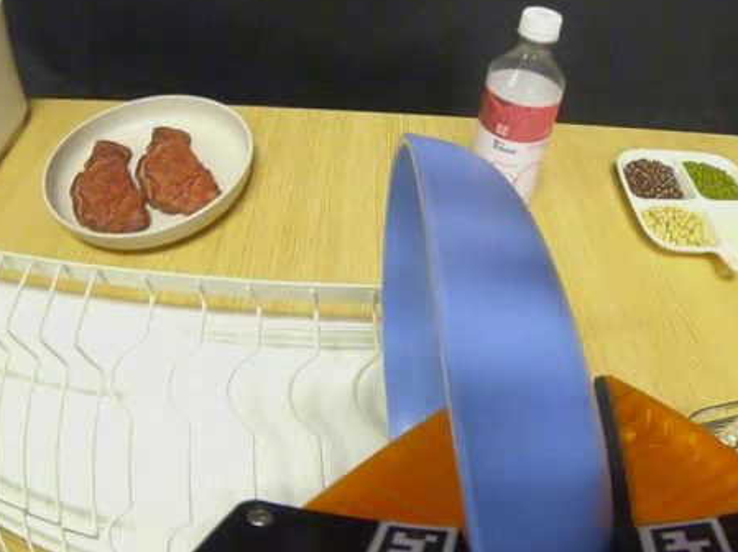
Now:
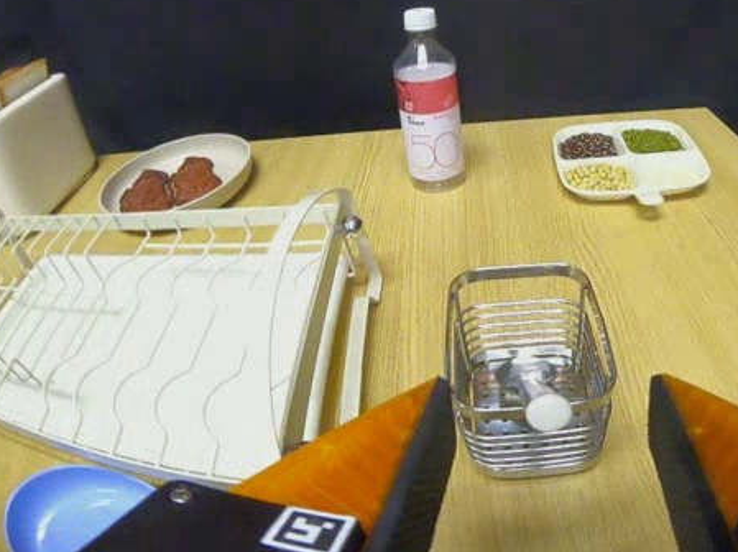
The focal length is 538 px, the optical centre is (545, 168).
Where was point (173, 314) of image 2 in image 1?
[201, 407]
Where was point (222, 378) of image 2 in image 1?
hidden
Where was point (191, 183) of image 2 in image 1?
[170, 174]
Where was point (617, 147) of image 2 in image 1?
[682, 184]
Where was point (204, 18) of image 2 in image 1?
out of view
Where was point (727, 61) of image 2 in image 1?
out of view
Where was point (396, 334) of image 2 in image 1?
hidden
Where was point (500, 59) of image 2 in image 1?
hidden
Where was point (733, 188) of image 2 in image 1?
out of view
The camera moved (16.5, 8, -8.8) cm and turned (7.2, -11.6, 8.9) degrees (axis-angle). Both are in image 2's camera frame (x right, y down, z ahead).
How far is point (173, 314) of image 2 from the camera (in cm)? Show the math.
In image 1: (201, 407)
Lens distortion: too large to triangulate
Depth: about 32.3 cm
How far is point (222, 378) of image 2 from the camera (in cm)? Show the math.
In image 1: hidden, so can't triangulate
Depth: about 27.7 cm
